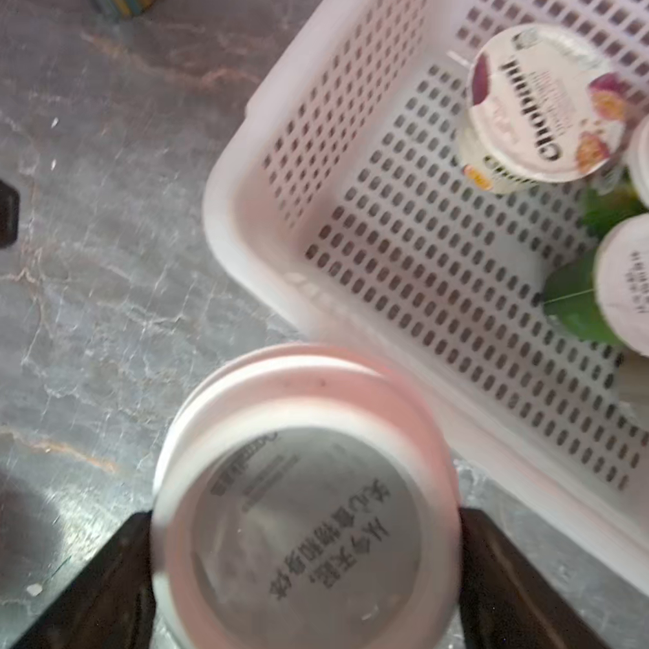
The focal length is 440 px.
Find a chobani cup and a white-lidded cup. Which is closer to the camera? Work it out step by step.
Chobani cup: pixel (642, 291), depth: about 23.4 cm
White-lidded cup: pixel (306, 531), depth: about 9.2 cm
Comparison: 9.2 < 23.4
Closer: white-lidded cup
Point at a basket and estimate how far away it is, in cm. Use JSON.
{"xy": [401, 264], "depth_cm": 30.2}
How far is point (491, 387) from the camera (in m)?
0.291
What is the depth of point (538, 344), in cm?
29.5
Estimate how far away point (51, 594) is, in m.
0.261
